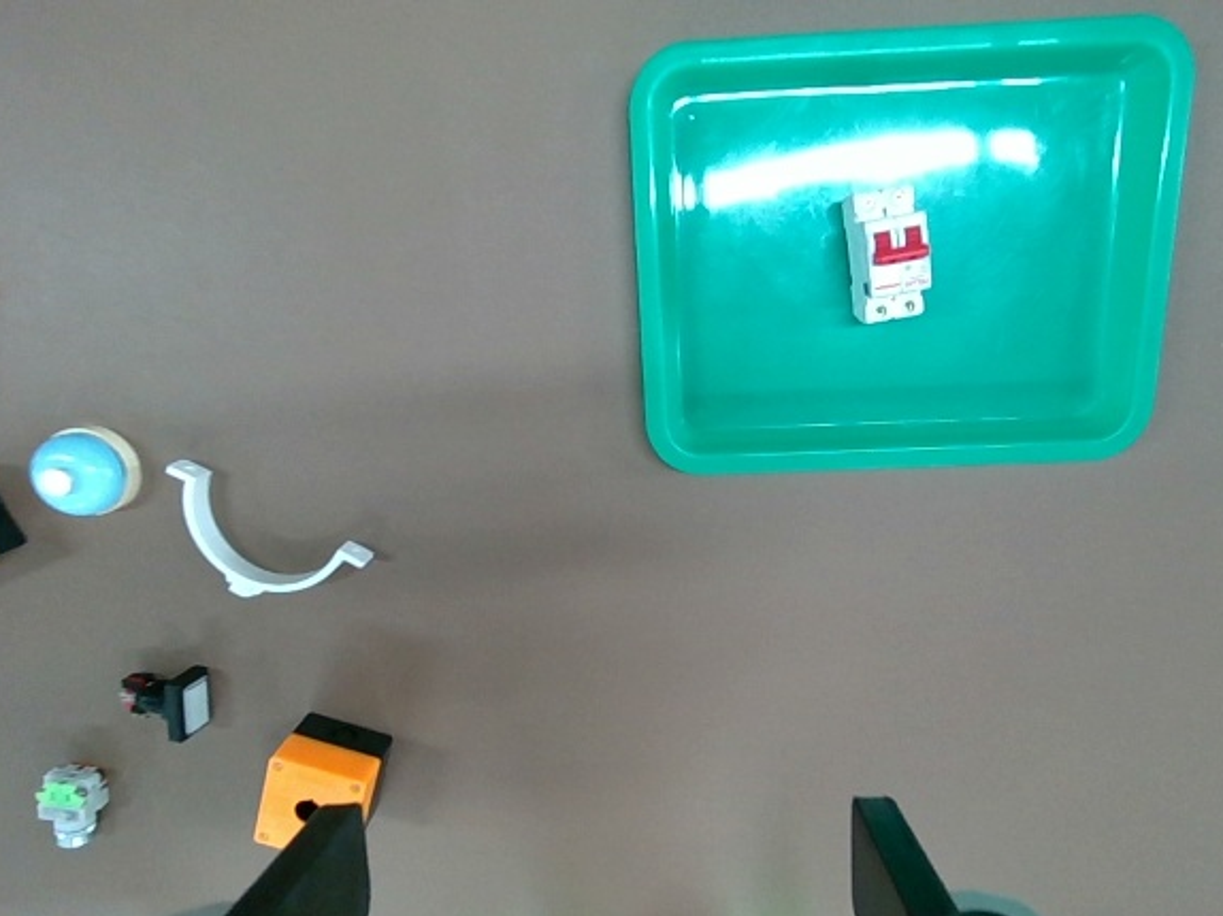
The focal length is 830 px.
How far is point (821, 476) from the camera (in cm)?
58.1
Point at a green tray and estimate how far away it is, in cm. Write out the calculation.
Pixel: (1038, 133)
Edges: (637, 260), (1173, 234)
Apparent size = sqrt((1173 - 637)^2 + (260 - 234)^2) = 537 px
True size ≈ 33.2 cm
Depth = focal length * true size / apparent size = 830 * 33.2 / 537 = 51.3 cm
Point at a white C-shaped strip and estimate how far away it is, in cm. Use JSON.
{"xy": [248, 580], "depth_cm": 60.6}
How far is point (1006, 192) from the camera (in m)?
0.521
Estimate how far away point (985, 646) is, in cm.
61.4
